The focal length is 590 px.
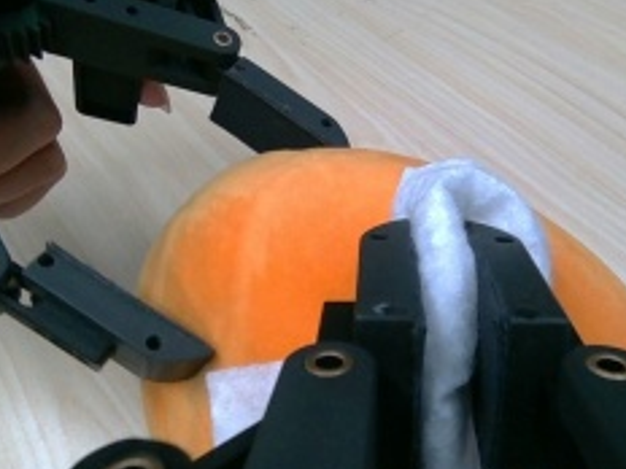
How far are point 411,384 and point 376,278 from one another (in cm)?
1.6

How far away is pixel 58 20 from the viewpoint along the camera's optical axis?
157 millimetres

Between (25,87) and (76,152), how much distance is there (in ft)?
0.523

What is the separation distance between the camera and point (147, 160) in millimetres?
321

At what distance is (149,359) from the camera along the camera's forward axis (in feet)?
0.386

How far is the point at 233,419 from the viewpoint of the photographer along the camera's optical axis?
0.333 ft

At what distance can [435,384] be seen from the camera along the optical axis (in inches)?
3.24

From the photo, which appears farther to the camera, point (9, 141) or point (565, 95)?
point (565, 95)

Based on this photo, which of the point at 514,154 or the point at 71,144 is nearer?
the point at 514,154

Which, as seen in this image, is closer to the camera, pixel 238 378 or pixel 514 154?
pixel 238 378

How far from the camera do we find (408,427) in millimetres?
75

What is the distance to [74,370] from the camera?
247 mm

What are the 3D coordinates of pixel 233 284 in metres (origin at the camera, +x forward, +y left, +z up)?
(0.107, 0.014, -0.009)

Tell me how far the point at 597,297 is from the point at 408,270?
5.6cm

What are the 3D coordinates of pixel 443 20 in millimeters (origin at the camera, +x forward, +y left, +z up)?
(373, -86, 140)

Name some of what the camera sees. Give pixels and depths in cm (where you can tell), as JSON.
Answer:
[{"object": "plush ball", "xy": [265, 254], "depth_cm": 10.8}, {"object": "wipe", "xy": [457, 200]}]

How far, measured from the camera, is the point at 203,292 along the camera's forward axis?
0.111 metres

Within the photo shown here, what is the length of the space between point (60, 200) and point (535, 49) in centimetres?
28.2
